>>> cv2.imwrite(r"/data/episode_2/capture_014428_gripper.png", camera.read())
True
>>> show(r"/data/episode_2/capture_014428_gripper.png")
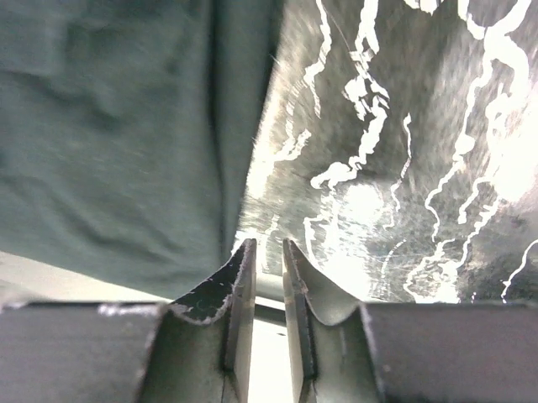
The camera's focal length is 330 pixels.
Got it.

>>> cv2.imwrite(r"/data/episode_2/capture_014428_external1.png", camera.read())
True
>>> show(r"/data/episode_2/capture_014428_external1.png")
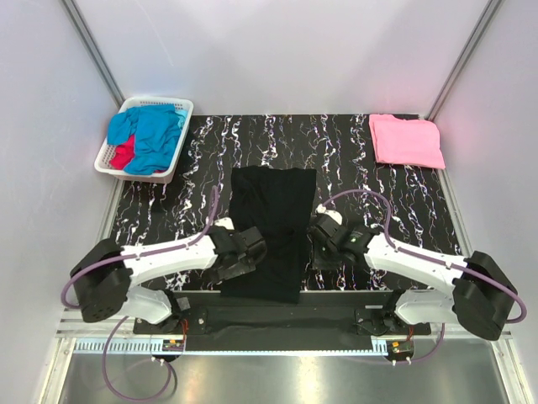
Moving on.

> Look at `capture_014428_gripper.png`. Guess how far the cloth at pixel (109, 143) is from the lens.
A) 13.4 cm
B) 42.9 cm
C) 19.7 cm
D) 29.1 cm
C
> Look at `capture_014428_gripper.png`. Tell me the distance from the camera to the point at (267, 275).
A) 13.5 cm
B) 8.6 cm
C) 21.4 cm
C
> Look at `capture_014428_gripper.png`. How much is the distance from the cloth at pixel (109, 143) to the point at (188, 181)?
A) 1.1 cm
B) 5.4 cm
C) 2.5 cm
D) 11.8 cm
B
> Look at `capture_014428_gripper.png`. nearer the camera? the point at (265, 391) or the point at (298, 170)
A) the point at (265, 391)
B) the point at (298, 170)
B
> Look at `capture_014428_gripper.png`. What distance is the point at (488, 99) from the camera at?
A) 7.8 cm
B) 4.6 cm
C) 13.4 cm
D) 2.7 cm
C
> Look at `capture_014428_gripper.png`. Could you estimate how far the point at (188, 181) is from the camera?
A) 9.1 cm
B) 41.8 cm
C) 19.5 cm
C
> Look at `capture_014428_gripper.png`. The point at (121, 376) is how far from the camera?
3.0 cm
